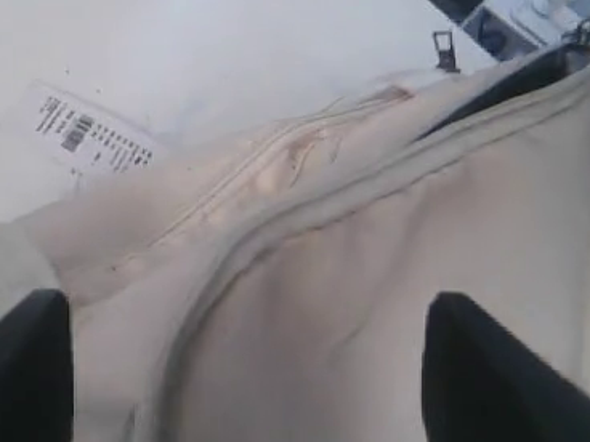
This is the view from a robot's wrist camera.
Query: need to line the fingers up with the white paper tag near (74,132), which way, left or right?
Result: Left
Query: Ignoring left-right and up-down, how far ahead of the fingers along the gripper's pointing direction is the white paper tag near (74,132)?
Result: About 37.2 centimeters
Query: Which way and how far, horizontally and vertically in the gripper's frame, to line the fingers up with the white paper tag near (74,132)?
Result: Left 10.8 centimeters, down 10.2 centimeters
